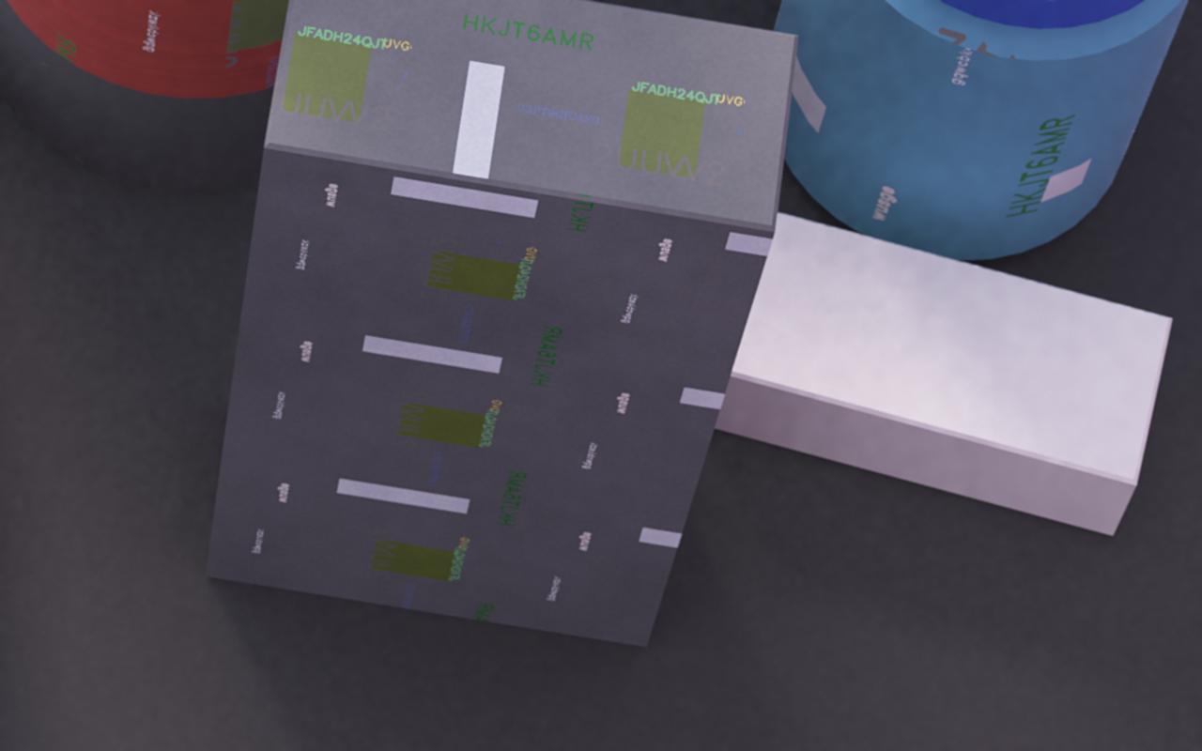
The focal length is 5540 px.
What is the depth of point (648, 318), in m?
1.02
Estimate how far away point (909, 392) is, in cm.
114.9
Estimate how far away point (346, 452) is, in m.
1.08
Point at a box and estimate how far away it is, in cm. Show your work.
Pixel: (947, 375)
Endpoints: (918, 483), (976, 266)
Size in pixels = √((976 − 918)² + (483 − 266)²) = 225 px
Physical size ≈ 4.7 cm
Distance from the camera = focal length × physical size ÷ size in pixels = 5540 × 4.7 ÷ 225 = 115.7 cm
